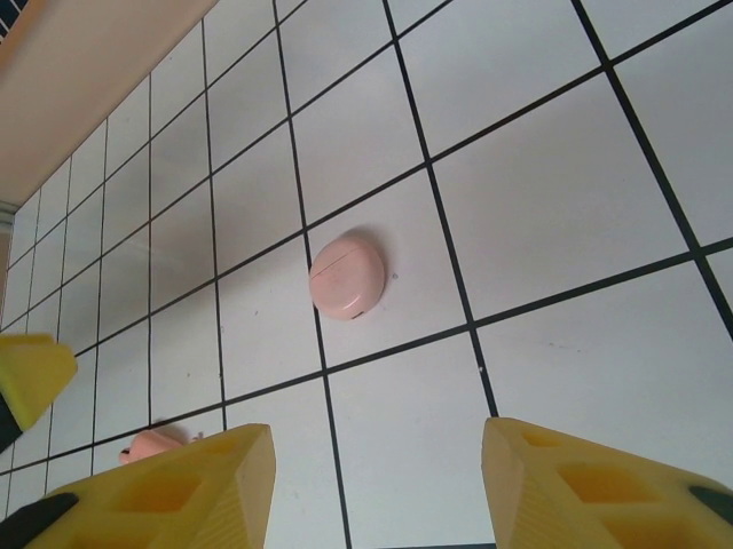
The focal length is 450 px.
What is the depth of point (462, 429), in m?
0.222
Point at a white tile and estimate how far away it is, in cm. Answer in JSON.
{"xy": [556, 208], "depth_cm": 21.6}
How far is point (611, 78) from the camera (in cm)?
21.3
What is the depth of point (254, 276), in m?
0.339
